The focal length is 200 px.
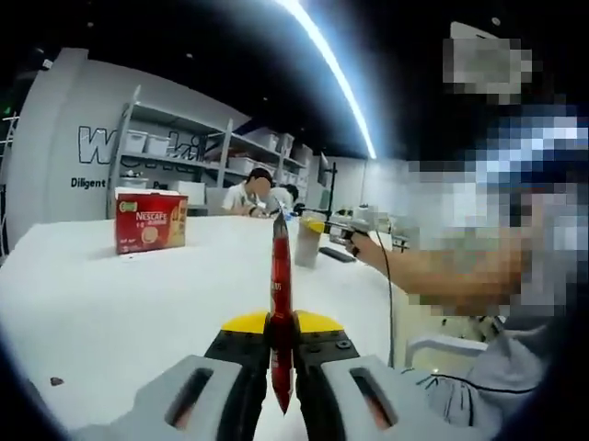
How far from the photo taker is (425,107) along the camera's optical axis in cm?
200.8

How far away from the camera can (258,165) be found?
3310mm

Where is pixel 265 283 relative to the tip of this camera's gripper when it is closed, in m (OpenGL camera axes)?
(-0.049, -0.091, -0.312)

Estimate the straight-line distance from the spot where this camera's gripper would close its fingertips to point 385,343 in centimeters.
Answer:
24.5

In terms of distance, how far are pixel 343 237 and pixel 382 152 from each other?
5067 mm

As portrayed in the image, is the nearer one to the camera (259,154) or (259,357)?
(259,357)

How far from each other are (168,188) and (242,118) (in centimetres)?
210.5

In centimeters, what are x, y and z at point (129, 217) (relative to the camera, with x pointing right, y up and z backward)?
(-43.0, 1.5, -39.7)

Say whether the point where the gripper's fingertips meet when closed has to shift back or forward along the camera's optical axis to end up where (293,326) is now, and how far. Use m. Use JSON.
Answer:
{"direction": "back", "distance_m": 0.031}

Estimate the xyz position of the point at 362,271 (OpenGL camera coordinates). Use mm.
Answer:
(247, -162, -600)

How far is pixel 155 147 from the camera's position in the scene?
1699 millimetres

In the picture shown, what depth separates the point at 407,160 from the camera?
4.29 metres

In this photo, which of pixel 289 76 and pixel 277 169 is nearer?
pixel 289 76

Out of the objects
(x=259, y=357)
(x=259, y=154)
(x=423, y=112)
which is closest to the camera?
(x=259, y=357)

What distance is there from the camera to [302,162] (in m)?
4.97

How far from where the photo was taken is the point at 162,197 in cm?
48.3

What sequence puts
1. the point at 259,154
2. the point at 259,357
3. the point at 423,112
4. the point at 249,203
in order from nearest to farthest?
the point at 259,357 < the point at 249,203 < the point at 423,112 < the point at 259,154

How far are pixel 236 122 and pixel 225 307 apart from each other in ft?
12.47

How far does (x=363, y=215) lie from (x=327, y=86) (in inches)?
107.14

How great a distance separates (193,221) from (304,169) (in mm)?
4312

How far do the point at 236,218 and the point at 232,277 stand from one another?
104.0 centimetres

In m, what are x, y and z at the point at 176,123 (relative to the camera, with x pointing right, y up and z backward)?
(-1.496, 1.332, -2.042)

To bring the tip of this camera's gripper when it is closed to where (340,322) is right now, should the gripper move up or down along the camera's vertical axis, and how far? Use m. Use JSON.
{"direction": "down", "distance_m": 0.128}

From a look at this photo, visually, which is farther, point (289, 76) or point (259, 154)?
point (259, 154)

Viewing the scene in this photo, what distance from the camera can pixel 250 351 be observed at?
6.5cm

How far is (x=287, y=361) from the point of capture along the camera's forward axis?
9.4 centimetres

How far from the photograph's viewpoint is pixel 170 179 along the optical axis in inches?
96.82
